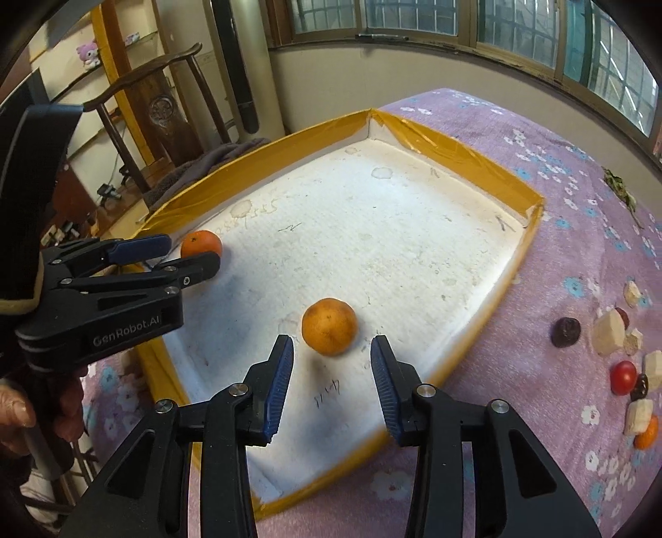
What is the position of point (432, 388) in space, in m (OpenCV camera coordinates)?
(0.036, 0.039, 0.077)

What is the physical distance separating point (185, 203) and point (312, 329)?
16.2cm

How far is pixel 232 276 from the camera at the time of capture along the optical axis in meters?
0.185

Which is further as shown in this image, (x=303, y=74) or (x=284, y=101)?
(x=284, y=101)

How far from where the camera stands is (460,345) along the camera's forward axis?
0.107m

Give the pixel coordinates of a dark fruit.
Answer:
[566,331]

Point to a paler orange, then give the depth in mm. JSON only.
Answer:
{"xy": [329, 326], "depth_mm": 132}

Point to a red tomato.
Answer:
[623,377]

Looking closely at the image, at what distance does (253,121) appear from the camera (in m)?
1.487

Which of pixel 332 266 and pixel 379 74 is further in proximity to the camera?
pixel 379 74

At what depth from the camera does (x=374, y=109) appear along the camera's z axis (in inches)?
10.10

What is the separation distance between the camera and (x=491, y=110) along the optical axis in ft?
1.169

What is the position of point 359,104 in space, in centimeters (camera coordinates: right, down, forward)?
(18.9, -105.7, 129.8)

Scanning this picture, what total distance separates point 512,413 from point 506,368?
0.307ft

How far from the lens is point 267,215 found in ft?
0.715

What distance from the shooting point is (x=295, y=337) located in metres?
0.156

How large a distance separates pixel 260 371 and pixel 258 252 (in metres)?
0.123

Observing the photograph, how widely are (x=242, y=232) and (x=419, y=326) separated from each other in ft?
0.526

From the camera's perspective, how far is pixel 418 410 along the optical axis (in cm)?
7.1

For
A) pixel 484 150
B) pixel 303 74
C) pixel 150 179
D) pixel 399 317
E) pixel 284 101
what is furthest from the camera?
pixel 284 101
